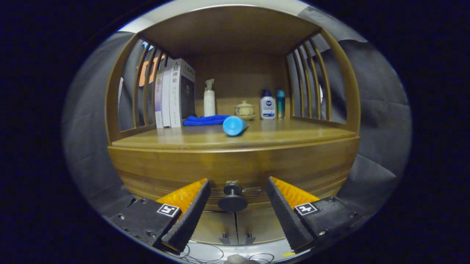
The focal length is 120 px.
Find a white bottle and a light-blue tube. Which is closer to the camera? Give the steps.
White bottle: pixel (209, 94), depth ≈ 41.6 cm
Light-blue tube: pixel (234, 125), depth ≈ 18.1 cm
Depths: 18.1 < 41.6
Answer: light-blue tube
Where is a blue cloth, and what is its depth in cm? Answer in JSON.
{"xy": [216, 119], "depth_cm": 35.2}
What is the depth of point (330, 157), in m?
0.152
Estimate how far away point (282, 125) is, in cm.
28.2
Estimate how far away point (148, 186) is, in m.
0.150
